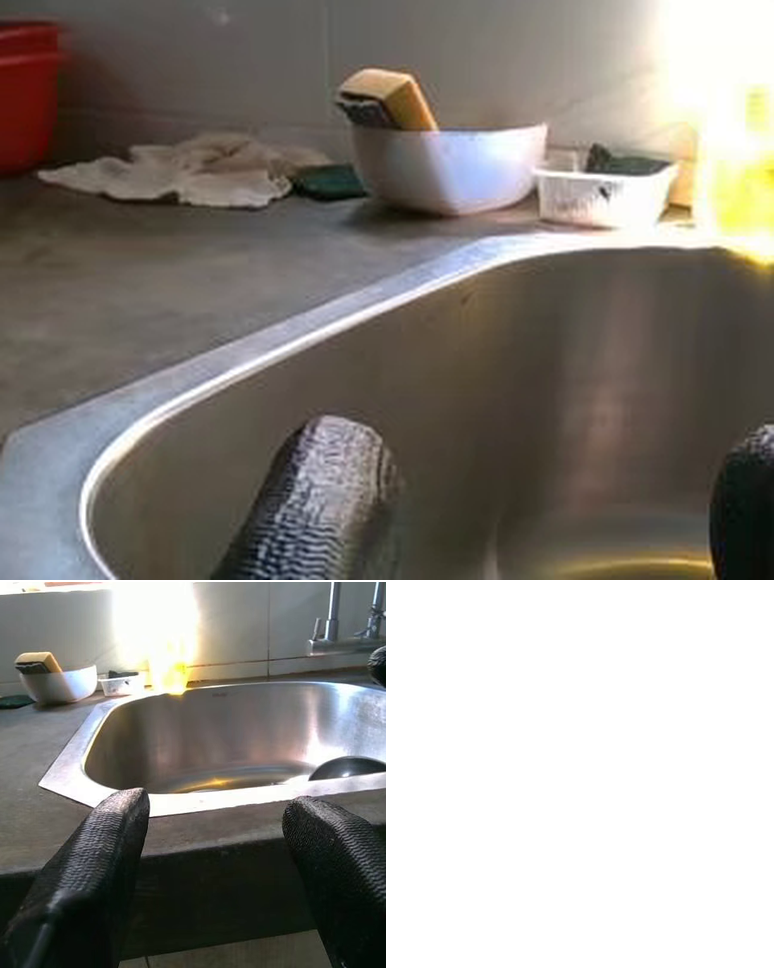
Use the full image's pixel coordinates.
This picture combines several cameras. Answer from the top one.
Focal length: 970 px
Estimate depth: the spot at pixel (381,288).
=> It's roughly 48.3 cm from the lens.
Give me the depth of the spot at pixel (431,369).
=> Maybe 48.3 cm.
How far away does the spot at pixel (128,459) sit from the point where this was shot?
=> It's about 31.0 cm away.
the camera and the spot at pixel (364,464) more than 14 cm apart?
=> No.
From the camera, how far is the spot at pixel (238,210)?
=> It's about 67.2 cm away.
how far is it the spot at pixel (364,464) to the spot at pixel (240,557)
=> Straight line: 1.6 cm.
